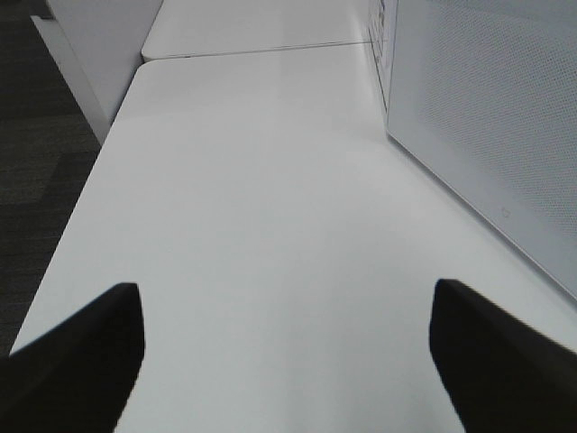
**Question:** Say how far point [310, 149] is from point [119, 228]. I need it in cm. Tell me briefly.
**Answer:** Somewhere around 23.0 centimetres.

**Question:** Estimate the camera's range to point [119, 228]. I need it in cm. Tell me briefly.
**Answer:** Roughly 47.3 centimetres from the viewpoint.

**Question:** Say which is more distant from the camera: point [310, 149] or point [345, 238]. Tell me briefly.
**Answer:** Point [310, 149].

